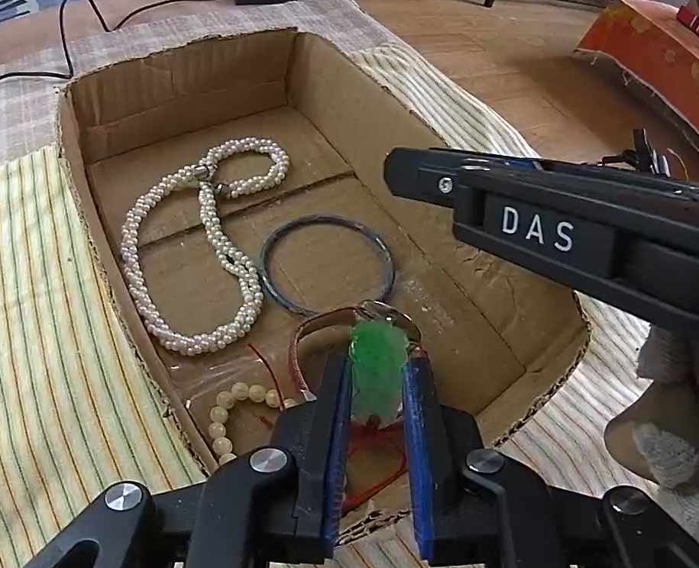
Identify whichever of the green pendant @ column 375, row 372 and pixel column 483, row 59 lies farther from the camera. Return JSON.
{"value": "pixel column 483, row 59"}

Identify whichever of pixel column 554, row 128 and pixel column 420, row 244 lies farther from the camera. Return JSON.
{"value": "pixel column 554, row 128"}

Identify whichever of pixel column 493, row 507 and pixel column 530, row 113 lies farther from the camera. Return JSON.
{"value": "pixel column 530, row 113"}

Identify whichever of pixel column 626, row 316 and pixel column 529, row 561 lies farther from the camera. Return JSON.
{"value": "pixel column 626, row 316"}

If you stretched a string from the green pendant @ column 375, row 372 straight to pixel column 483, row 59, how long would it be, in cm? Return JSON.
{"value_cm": 130}

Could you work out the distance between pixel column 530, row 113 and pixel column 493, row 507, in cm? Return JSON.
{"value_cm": 117}

